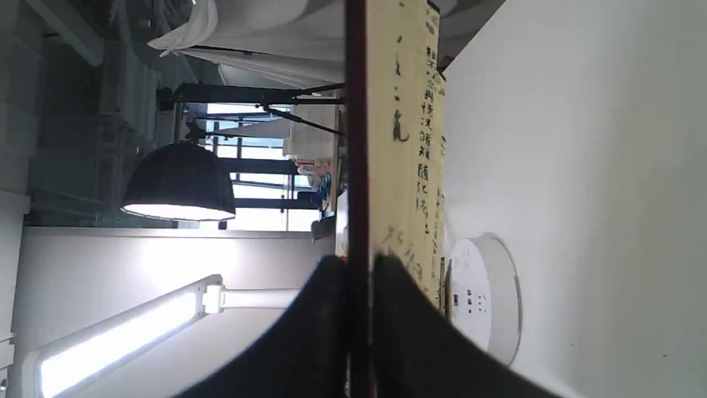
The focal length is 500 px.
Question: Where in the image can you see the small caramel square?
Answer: not visible

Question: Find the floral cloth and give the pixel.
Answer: not in view

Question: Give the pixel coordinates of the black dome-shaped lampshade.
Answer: (179, 183)

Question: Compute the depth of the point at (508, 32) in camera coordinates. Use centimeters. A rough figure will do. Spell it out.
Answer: fifty-eight centimetres

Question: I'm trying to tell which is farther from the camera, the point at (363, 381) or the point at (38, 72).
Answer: the point at (38, 72)

